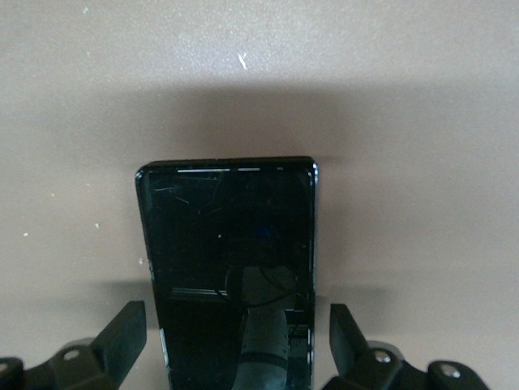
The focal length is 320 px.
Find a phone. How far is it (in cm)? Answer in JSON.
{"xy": [229, 223], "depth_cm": 12.4}
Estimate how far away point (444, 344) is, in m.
0.154
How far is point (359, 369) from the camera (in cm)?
9.9
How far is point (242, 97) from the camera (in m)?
0.119
